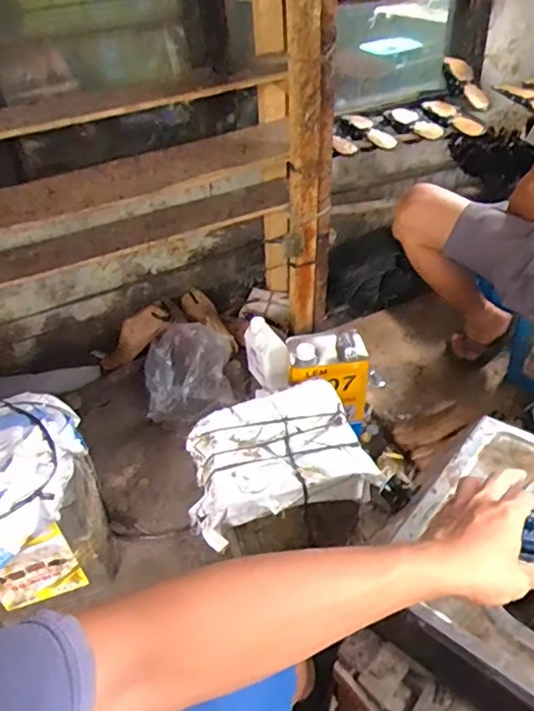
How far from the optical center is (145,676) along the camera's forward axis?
311mm

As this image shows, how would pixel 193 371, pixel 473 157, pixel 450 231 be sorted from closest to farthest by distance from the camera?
1. pixel 450 231
2. pixel 193 371
3. pixel 473 157

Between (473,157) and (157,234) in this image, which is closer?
(157,234)

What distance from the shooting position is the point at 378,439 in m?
1.276

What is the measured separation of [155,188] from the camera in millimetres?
1218

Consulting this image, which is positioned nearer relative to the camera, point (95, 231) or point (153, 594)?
point (153, 594)

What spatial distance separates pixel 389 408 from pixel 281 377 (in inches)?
10.85

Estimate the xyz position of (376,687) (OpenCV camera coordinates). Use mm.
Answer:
(117, 354, 582)

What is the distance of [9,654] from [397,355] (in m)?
1.339

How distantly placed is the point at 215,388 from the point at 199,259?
404 millimetres

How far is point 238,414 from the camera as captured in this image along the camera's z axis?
1.027 m

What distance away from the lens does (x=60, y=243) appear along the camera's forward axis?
1.307 metres

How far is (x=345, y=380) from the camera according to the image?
117.6 centimetres

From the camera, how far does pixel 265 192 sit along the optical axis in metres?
1.423

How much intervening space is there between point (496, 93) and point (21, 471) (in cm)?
152.0

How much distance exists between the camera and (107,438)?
1.319 m

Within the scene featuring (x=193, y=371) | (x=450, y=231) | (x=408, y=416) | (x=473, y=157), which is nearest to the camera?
(x=450, y=231)

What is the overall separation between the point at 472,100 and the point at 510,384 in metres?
0.787

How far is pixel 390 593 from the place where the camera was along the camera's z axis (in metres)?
0.392

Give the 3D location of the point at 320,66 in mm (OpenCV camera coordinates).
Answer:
(109, -592, 1120)

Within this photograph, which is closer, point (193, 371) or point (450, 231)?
point (450, 231)

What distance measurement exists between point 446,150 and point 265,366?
3.027ft

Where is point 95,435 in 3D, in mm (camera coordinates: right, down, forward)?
(-412, 192, 1313)
